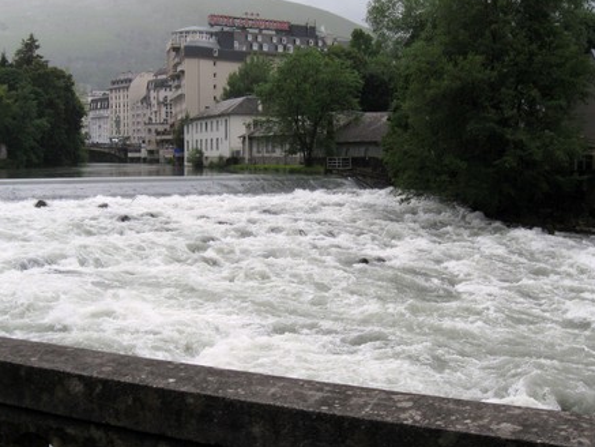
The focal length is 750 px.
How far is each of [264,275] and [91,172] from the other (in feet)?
156

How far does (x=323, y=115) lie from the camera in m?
59.7

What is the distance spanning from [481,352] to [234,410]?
9.07 metres

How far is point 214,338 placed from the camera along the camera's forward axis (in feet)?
35.7

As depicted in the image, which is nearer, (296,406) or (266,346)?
(296,406)

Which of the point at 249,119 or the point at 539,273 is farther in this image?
the point at 249,119

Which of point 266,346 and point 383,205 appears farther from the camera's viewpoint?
point 383,205

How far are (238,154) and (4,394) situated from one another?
76531 millimetres

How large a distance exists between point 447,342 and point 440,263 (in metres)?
8.25

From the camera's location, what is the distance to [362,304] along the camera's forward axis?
14.0 m

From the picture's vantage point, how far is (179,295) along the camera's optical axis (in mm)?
13867

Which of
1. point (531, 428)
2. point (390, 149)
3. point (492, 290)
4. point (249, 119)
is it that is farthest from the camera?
point (249, 119)

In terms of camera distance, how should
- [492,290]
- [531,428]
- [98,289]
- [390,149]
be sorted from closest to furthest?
[531,428] < [98,289] < [492,290] < [390,149]

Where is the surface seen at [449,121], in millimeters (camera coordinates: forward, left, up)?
(32856, -6665, 4431)

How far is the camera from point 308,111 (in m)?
58.9

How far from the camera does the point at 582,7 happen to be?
37024mm

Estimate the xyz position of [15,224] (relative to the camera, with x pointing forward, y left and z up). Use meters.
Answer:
(19.67, 7.45, -0.02)

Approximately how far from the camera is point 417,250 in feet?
70.1

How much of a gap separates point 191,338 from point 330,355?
2032 millimetres

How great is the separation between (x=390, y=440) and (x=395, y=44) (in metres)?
51.8

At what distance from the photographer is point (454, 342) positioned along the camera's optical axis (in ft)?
38.2

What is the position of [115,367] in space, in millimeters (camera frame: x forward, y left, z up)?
(3067, 753, -593)

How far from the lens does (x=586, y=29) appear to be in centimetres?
3694
